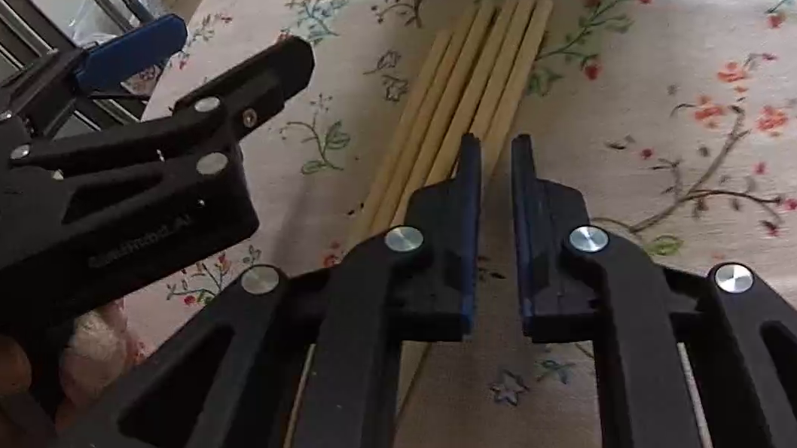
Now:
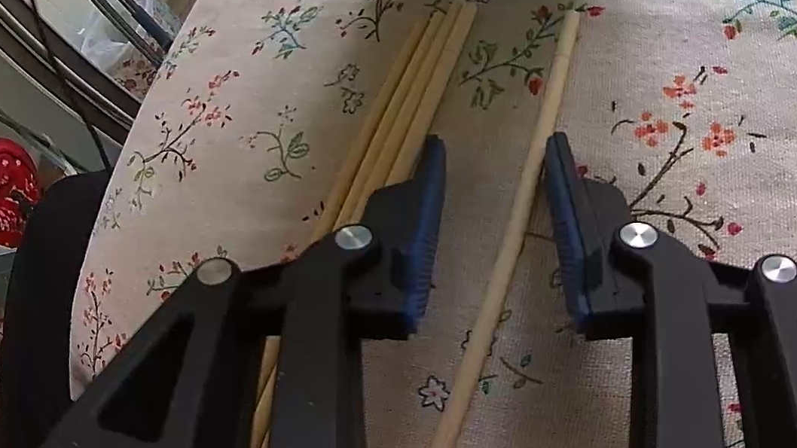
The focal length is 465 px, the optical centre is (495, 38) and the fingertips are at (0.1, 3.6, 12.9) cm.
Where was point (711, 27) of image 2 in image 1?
[756, 17]
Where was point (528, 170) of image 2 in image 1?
[593, 155]
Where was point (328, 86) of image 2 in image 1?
[367, 73]
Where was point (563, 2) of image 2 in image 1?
out of view
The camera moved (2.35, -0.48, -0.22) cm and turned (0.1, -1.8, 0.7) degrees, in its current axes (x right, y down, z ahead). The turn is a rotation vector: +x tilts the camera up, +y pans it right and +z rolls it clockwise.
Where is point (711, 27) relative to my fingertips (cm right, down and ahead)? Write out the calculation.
Same point in image 1: (756, 17)
Lens distortion: too large to triangulate
Depth ≈ 14.2 cm
Right of the camera ≈ 7.2 cm
Down from the camera ≈ -0.3 cm
Offset = (right, down, depth) − fingertips = (7.2, -0.3, 14.2) − (0.1, 3.6, 12.9) = (7.1, -3.9, 1.3) cm
Is that point where the fingertips would close? no
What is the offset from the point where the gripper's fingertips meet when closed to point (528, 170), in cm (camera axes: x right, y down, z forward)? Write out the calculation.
Same point in image 1: (593, 155)
Lens distortion: small
Corrected for the turn = (593, 155) rotated by (-0.1, 1.8, -0.7) degrees = (610, 155)
Parallax in x = 610 − 528 = 82 px
Pixels from centre = 610 − 495 = 115 px
Depth = (focal length × move right − pixels from centre × move ahead) / parallax = (465 × 2.35 − 115 × (-0.22)) / 82 = (1092.75 − (-25.3)) / 82 = 1118.05 / 82 = 13.6 cm
Right of the camera = (x − centre x) × depth / focal length = (528 − 495) × 13.6 / 465 = 1.0 cm
Down from the camera = (y − centre y) × depth / focal length = (170 − 38) × 13.6 / 465 = 3.9 cm
Offset = (right, down, depth) − fingertips = (1.0, 3.9, 13.6) − (0.1, 3.6, 12.9) = (0.9, 0.3, 0.7) cm
Is that point where the fingertips would close? maybe
